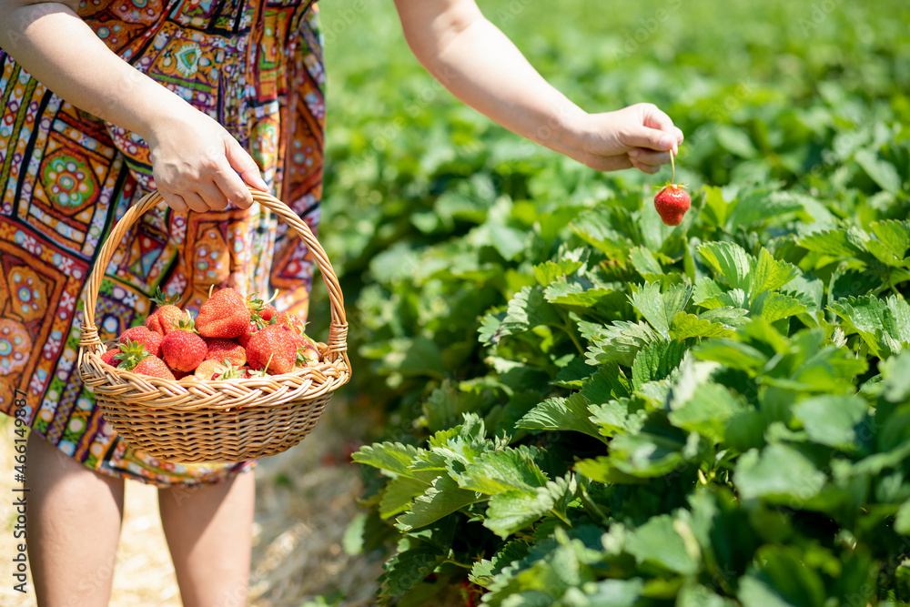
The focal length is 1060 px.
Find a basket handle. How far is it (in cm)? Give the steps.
Pixel: (263, 200)
Edge pixels: (96, 264), (336, 277)
Apparent size = sqrt((336 - 96)^2 + (277 - 264)^2) = 240 px
True size: about 23.3 cm
Depth = focal length * true size / apparent size = 1060 * 23.3 / 240 = 102.9 cm
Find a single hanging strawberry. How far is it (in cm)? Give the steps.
Pixel: (672, 200)
Edge pixels: (672, 152), (672, 225)
Apparent size = 225 - 152 = 73 px
True size: about 8.0 cm
Depth = focal length * true size / apparent size = 1060 * 8.0 / 73 = 116.2 cm
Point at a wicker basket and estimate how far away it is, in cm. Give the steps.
Pixel: (213, 402)
Edge pixels: (85, 380), (349, 375)
Apparent size = sqrt((349 - 85)^2 + (380 - 375)^2) = 264 px
True size: about 25.2 cm
Depth = focal length * true size / apparent size = 1060 * 25.2 / 264 = 101.2 cm
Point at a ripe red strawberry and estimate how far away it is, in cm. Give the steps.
Pixel: (224, 315)
Edge pixels: (197, 330), (246, 301)
Apparent size = sqrt((246 - 197)^2 + (330 - 301)^2) = 57 px
True size: about 5.6 cm
Depth = focal length * true size / apparent size = 1060 * 5.6 / 57 = 104.1 cm
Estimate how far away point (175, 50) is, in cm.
109.2
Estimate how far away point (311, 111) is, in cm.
126.6
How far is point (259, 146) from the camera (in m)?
1.152
